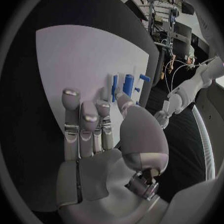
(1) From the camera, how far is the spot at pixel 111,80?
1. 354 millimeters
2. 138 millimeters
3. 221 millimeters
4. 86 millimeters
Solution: 2. 138 millimeters
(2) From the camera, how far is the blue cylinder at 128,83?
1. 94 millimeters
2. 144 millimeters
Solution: 2. 144 millimeters
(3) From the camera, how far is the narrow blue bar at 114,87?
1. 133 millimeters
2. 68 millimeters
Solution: 1. 133 millimeters
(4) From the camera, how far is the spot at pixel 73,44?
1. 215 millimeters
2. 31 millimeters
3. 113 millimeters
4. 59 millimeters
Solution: 4. 59 millimeters
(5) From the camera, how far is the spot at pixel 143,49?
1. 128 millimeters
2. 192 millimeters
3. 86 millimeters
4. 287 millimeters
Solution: 2. 192 millimeters
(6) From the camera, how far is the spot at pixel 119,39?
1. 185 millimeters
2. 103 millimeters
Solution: 2. 103 millimeters
